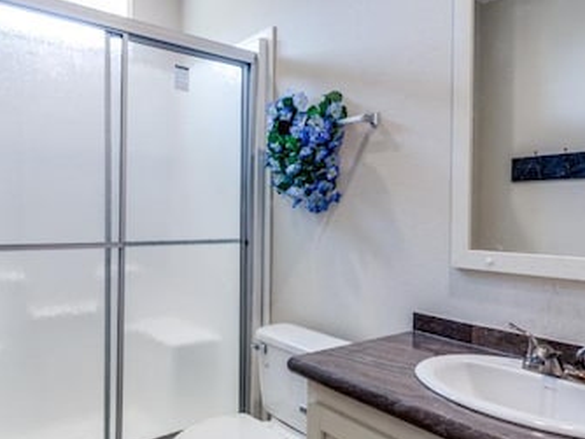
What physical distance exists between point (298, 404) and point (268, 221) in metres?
0.84

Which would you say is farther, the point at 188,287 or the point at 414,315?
the point at 188,287

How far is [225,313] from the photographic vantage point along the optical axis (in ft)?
7.06

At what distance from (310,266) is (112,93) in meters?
1.08

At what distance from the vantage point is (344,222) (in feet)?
6.12

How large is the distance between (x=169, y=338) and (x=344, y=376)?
1.04 meters

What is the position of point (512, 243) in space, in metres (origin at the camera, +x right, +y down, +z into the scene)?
(0.60, 0.07, 1.41)

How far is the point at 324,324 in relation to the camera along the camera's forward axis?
1.94 meters

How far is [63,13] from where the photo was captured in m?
1.58

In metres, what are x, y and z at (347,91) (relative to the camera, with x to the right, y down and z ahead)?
(0.20, -0.50, 1.85)

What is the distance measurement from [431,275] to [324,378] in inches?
23.3

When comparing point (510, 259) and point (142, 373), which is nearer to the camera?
point (510, 259)

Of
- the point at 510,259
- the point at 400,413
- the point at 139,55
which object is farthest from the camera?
the point at 139,55

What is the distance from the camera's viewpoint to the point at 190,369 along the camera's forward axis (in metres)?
2.01

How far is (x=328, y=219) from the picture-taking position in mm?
1922

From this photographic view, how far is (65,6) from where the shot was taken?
1.57 meters

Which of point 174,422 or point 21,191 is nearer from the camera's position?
point 21,191

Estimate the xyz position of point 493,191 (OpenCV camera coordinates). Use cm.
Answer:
(57, -8, 146)

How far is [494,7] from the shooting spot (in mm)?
1471

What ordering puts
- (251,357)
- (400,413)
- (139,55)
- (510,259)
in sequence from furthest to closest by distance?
(251,357), (139,55), (510,259), (400,413)

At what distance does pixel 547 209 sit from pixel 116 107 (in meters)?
1.49

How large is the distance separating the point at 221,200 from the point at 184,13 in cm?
147

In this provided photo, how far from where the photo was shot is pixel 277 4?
7.16 feet
